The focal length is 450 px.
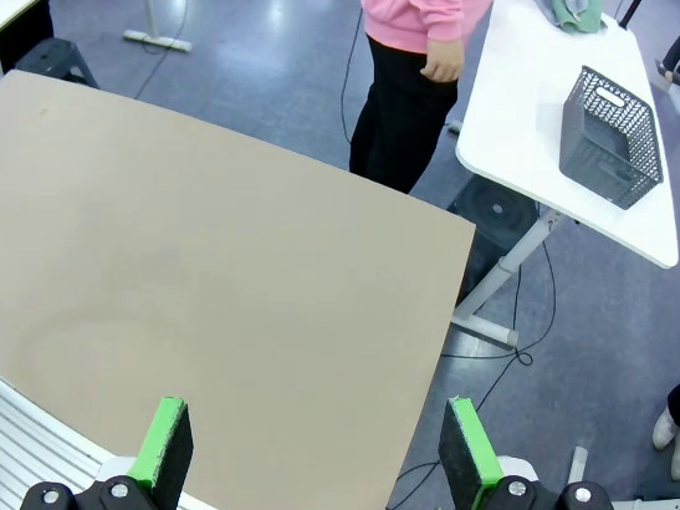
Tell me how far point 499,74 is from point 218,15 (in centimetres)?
209.9

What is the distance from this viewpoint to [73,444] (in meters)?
0.648

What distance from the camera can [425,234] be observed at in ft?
2.536

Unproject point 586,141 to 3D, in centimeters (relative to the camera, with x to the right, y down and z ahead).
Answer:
(49.6, -23.3, 79.6)

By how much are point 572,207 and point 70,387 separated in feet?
3.245

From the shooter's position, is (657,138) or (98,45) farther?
(98,45)

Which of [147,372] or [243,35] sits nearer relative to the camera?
[147,372]

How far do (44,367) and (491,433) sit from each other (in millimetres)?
1433

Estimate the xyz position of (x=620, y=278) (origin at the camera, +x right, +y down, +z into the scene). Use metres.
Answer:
(1.349, 0.093, 1.867)

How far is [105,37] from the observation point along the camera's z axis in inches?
90.64

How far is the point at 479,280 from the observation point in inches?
57.73

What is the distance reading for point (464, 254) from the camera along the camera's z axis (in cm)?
76.6

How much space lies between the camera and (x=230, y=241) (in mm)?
719

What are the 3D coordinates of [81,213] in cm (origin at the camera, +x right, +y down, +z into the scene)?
(-46.1, -8.0, 71.3)

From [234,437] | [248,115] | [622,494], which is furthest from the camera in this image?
[248,115]

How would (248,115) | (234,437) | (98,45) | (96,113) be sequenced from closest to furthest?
(234,437) < (96,113) < (248,115) < (98,45)

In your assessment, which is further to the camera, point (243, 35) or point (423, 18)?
point (243, 35)

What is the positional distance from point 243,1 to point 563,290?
8.254ft

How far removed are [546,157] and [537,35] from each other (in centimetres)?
55.0

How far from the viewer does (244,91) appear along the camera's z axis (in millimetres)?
2132

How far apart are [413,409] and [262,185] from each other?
1.479 feet

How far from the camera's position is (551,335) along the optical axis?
1.686 meters

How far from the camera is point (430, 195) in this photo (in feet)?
6.360
